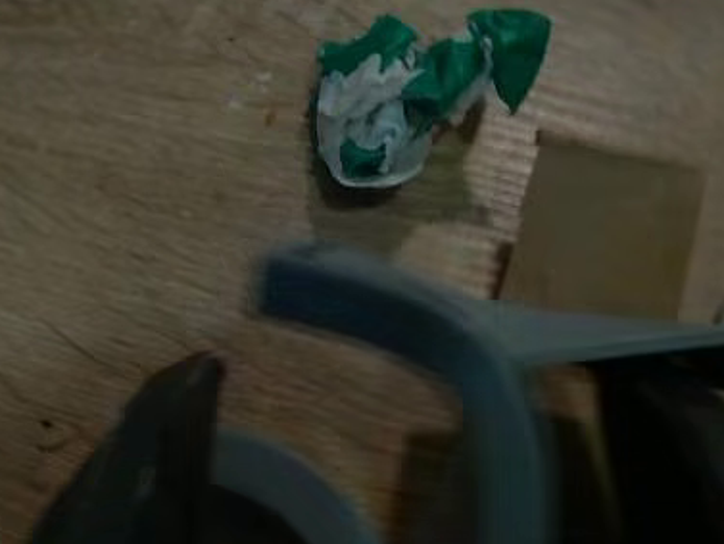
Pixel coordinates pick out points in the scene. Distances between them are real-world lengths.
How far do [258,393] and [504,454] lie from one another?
0.208 feet

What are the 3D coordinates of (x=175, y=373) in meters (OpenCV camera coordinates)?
(-0.023, 0.012, 0.095)

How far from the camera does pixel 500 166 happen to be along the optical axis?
0.534 feet

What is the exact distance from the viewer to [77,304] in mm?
147

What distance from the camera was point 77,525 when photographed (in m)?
0.071

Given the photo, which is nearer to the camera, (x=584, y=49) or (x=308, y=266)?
(x=308, y=266)

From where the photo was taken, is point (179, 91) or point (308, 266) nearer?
point (308, 266)

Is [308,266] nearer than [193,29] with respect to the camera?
Yes

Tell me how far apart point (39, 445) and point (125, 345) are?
0.074ft

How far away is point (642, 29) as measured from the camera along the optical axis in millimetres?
183

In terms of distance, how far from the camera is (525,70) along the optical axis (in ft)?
0.492

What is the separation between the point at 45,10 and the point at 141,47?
0.089 ft

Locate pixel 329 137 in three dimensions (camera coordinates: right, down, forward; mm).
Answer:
(-6, -27, 155)

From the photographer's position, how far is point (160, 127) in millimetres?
167

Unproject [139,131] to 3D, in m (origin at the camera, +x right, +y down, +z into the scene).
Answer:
(-0.048, -0.030, 0.167)

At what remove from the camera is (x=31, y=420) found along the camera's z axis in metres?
0.136

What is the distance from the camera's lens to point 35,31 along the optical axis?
180mm

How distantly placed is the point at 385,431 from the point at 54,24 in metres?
0.124

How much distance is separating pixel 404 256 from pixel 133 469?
3.35 inches

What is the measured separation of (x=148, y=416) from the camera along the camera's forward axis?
0.278 ft
